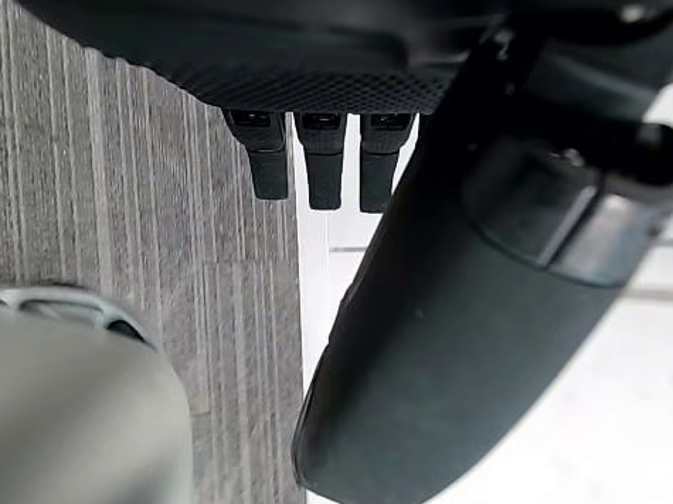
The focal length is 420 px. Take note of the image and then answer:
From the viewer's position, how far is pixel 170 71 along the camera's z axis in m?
0.065

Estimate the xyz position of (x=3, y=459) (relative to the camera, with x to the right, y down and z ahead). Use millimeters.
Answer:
(-135, 84, 178)

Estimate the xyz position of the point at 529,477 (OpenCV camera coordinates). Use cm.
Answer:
(16.4, 19.1, 36.1)

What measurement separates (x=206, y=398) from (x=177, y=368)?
63mm

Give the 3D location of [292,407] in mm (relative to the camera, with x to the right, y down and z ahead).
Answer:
(-70, 250, 695)

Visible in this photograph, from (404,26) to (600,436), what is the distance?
14.14 inches

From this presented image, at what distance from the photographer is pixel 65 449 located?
0.147 meters

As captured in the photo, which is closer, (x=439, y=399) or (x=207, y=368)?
(x=439, y=399)

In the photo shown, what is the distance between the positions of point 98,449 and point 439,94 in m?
0.169

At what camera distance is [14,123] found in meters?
0.492

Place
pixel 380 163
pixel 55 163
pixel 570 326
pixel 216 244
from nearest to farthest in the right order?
pixel 570 326 < pixel 380 163 < pixel 55 163 < pixel 216 244

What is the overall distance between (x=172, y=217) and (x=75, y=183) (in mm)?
117

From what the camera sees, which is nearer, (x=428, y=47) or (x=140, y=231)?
(x=428, y=47)

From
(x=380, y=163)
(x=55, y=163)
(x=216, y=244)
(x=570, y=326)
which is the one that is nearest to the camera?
(x=570, y=326)

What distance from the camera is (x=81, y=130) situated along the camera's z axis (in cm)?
52.6

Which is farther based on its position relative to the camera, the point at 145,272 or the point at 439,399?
the point at 145,272

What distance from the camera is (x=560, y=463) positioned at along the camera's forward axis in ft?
1.102

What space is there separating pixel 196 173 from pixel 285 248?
0.575 ft

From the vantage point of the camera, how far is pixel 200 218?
60.6 cm

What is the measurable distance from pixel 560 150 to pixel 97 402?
0.196 metres

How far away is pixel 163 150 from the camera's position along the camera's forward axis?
1.892 ft

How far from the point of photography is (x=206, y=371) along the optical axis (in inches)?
24.36

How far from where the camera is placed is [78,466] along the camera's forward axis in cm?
14.6
